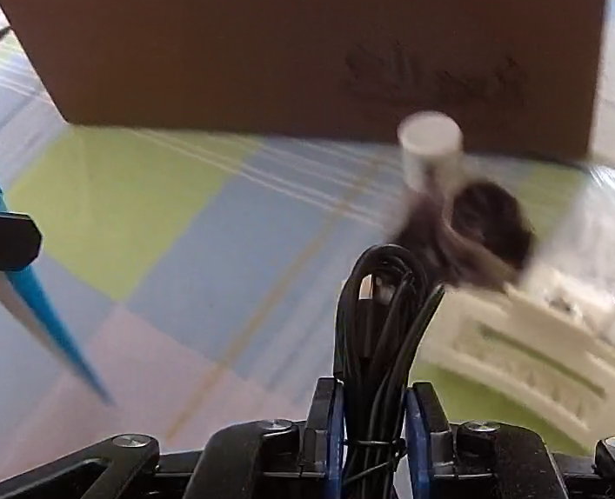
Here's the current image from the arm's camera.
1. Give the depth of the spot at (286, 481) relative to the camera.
The spot at (286, 481) sits about 3.6 inches away.
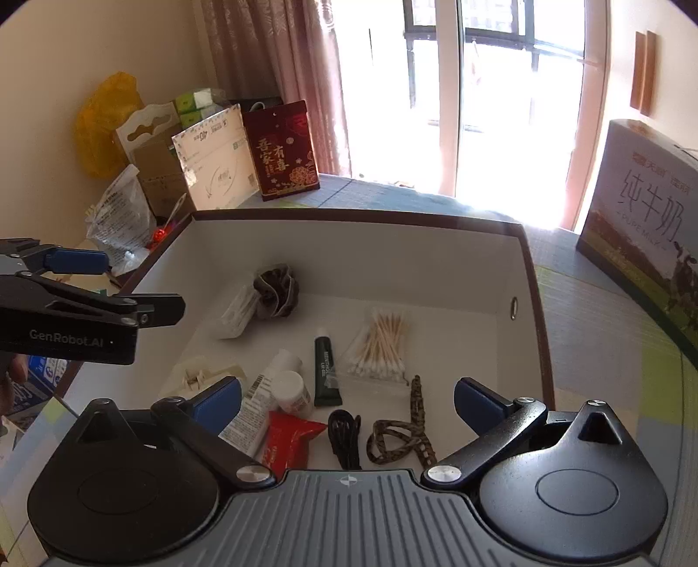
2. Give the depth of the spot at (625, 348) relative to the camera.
The spot at (625, 348) sits about 10.8 inches away.
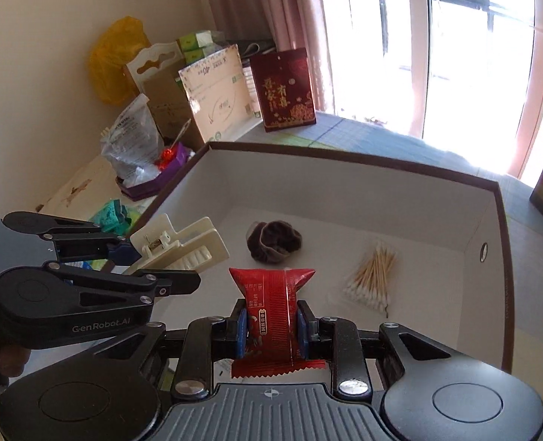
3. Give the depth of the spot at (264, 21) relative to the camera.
The spot at (264, 21) sits about 52.0 inches away.
